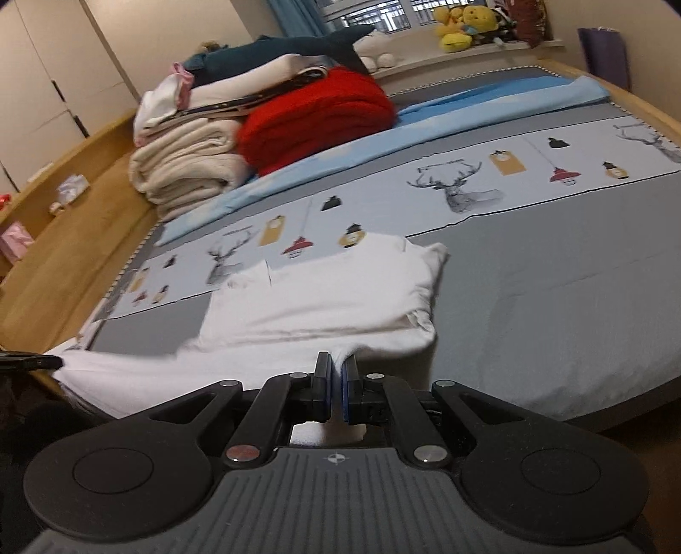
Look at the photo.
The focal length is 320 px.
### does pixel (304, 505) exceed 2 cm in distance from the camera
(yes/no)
yes

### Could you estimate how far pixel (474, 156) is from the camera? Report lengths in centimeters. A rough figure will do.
68 cm

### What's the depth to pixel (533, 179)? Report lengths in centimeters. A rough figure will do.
54 cm

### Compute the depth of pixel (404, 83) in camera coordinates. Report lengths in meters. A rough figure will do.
1.29 m

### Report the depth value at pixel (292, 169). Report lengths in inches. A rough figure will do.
42 in

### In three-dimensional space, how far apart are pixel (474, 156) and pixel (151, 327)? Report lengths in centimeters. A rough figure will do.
95 cm

